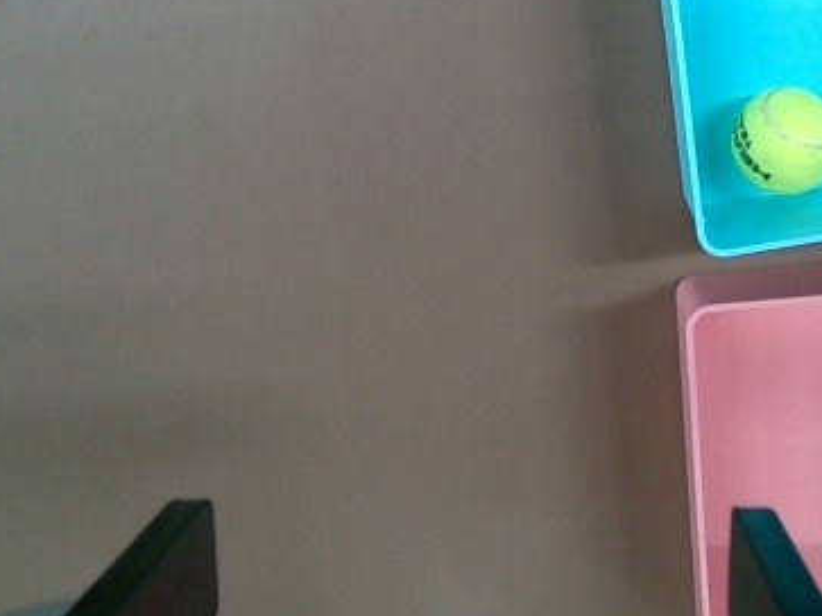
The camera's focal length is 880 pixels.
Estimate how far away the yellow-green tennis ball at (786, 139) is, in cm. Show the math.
Physical span ≈ 6.3 cm
Edge pixels: (786, 89), (786, 193)
Apparent span = 193 − 89 = 104 px
Distance = focal length × physical span / apparent span = 880 × 6.3 / 104 = 53.3 cm
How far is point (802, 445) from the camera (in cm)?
61.4
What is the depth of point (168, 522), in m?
0.139
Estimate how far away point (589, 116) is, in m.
0.575
